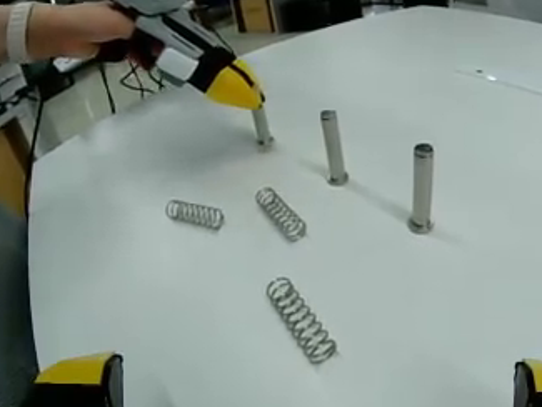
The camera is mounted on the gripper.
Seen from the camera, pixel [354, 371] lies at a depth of 0.15 m.
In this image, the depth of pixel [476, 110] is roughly 0.32 m.
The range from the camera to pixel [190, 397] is 0.16 m.
